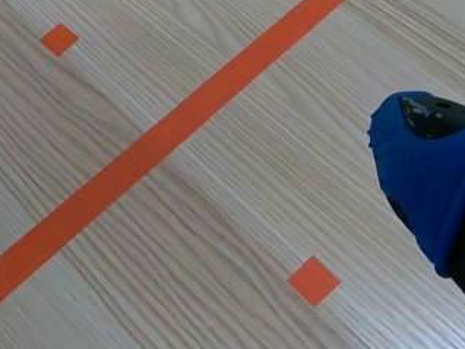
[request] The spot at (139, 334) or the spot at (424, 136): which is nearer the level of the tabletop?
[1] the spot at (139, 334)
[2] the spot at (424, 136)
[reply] [1]
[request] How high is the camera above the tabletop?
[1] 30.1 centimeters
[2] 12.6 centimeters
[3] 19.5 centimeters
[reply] [1]
